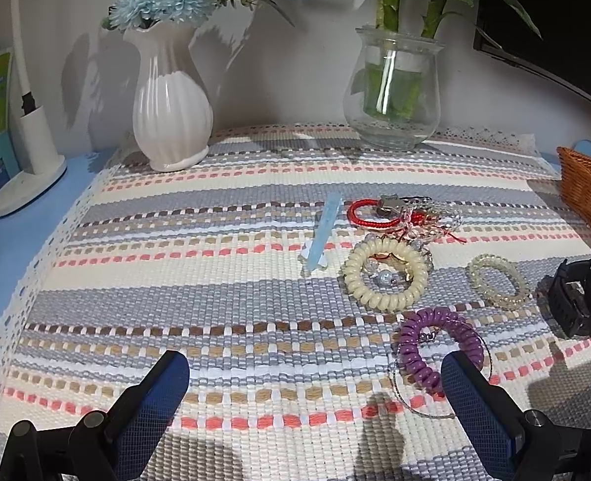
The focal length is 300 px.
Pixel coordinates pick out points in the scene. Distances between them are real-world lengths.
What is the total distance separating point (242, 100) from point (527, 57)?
0.41m

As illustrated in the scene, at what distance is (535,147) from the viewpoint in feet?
1.40

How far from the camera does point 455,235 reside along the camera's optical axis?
23.6 centimetres

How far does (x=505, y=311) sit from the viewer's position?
17.2 cm

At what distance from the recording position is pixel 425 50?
0.28 metres

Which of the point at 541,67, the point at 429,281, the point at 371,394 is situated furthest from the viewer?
the point at 541,67

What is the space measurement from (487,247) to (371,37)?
0.26 m

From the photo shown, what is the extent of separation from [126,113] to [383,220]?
415 mm

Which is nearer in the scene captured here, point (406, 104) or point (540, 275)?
point (540, 275)

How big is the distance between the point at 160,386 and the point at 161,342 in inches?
3.59

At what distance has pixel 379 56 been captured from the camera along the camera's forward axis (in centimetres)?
30.0

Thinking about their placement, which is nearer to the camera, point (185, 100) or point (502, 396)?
point (502, 396)

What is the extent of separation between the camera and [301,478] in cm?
10.4

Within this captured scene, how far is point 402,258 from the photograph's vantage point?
0.20 metres

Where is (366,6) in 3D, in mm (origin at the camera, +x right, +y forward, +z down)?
(91, 328, -333)

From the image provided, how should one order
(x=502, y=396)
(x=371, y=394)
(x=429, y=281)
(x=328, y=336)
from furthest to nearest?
(x=429, y=281) → (x=328, y=336) → (x=371, y=394) → (x=502, y=396)

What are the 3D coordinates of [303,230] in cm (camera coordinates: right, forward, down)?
(0.6, 24.0, -0.8)

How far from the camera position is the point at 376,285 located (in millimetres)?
194

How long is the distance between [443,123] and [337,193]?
11.95 inches

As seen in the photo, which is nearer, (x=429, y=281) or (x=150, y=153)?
(x=429, y=281)

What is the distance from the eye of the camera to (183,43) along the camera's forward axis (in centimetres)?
25.9

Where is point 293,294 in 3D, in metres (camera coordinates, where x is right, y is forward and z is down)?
(-0.002, 0.189, 0.034)

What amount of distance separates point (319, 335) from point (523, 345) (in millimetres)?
136
